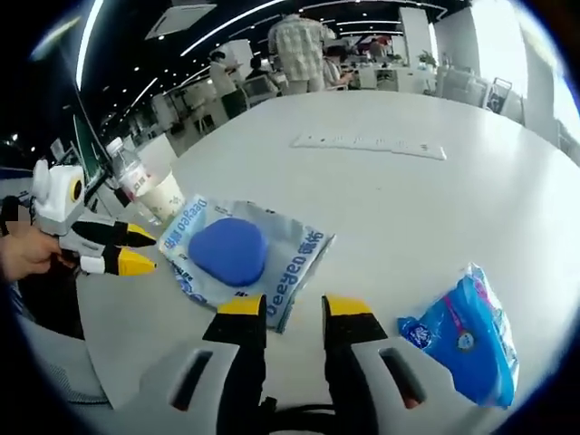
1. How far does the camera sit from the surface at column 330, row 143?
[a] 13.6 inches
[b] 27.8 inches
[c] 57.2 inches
a
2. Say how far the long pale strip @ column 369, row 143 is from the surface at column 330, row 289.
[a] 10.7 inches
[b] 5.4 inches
a
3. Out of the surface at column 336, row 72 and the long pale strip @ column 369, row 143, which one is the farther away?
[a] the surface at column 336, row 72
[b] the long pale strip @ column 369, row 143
a
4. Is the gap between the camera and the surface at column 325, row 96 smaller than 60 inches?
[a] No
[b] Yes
b
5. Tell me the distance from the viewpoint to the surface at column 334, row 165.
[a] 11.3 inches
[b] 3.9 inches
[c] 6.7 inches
a
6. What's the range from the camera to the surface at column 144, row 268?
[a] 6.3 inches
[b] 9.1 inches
a
